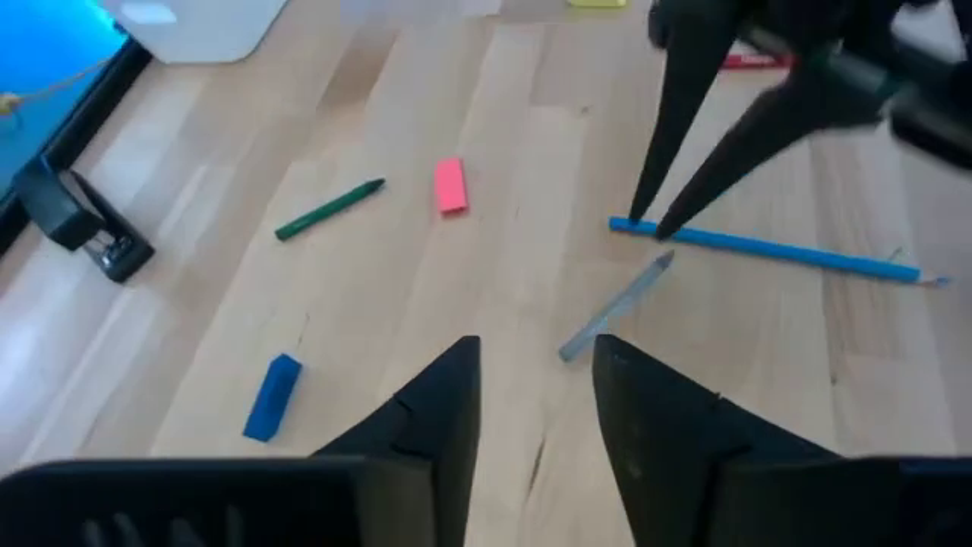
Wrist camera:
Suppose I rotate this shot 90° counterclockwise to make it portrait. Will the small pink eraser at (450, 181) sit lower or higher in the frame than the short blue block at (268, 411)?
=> higher
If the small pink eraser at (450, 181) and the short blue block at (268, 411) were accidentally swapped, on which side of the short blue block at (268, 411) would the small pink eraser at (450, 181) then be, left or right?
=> left
